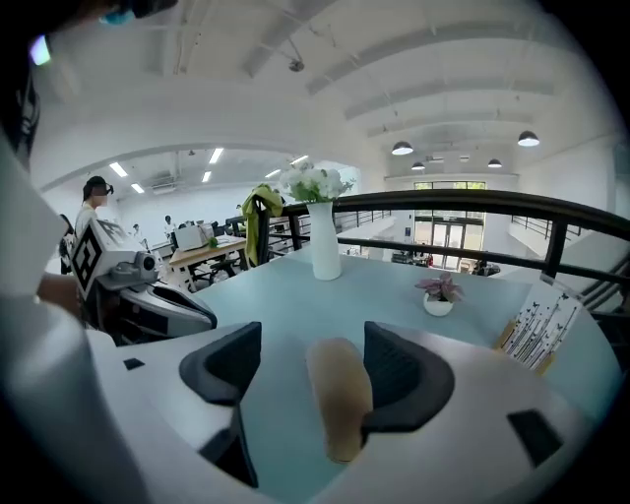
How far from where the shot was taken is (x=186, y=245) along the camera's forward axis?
1.254 m

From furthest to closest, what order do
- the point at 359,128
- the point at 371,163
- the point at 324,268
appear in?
the point at 371,163, the point at 359,128, the point at 324,268

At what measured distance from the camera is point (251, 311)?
349 millimetres

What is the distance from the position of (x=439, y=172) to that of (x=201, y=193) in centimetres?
854.0

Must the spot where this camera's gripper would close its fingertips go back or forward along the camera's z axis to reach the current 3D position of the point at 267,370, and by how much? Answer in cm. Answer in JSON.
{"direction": "forward", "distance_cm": 9.0}

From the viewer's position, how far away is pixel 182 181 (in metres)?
3.424

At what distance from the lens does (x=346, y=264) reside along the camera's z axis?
1.850 ft

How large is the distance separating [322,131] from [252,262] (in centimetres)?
375.2

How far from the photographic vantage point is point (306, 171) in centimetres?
35.8

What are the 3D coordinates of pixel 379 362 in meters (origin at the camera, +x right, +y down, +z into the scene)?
(0.036, 0.064, 0.066)

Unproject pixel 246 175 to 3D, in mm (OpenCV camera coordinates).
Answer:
(-2380, -2507, 4657)

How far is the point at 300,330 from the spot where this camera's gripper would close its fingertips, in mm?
210

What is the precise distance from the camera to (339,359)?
162mm

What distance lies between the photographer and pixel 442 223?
430.9cm

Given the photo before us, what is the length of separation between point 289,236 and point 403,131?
5039 mm

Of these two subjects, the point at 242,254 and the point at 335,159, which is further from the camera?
the point at 335,159

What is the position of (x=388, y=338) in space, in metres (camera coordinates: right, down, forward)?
(0.037, 0.046, 0.063)

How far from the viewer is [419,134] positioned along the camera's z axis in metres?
3.343

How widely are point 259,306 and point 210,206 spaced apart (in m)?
5.219

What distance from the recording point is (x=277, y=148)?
2501 millimetres

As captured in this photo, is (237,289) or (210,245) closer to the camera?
(237,289)

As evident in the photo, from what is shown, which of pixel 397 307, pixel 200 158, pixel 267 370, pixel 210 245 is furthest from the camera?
pixel 200 158

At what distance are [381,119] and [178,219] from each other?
6.521 meters

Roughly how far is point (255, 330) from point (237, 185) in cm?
583.8

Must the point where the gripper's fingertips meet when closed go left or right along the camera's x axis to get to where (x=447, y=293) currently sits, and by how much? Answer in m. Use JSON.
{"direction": "right", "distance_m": 0.266}

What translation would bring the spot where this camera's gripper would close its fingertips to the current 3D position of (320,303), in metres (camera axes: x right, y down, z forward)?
(0.022, 0.089, 0.251)

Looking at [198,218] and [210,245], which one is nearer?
[210,245]
